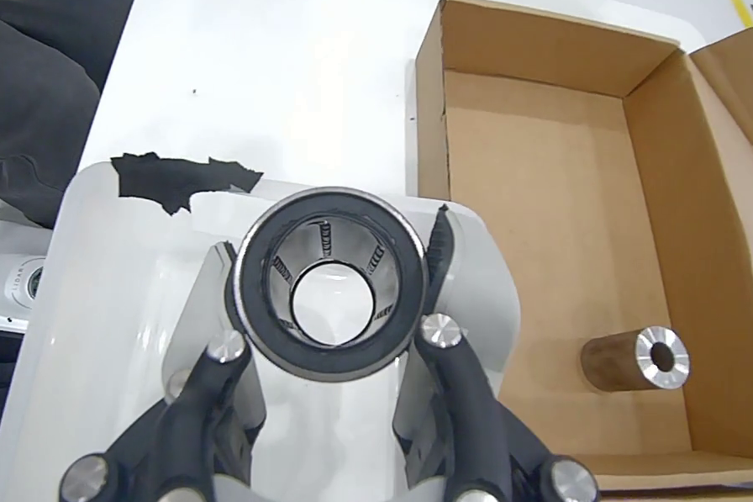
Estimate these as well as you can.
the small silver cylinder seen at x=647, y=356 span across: 3.7 centimeters
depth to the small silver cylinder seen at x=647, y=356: 23.5 centimeters
